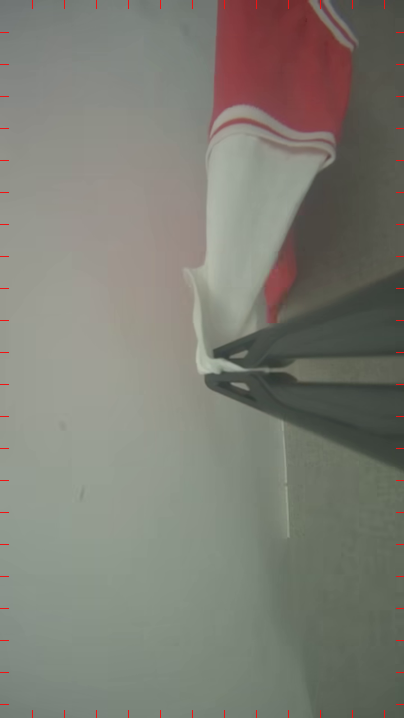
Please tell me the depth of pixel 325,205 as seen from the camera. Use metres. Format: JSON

{"estimate_m": 0.247}

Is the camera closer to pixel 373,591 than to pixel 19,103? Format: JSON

{"estimate": true}

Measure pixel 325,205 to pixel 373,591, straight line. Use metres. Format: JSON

{"estimate_m": 0.316}

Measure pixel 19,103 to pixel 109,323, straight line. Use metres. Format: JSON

{"estimate_m": 0.254}

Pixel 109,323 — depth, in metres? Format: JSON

{"estimate_m": 0.280}

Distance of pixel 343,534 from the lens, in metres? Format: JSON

{"estimate_m": 0.215}

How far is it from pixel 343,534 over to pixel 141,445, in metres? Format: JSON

{"estimate_m": 0.192}

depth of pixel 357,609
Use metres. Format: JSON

{"estimate_m": 0.199}

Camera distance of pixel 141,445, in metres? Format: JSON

{"estimate_m": 0.277}

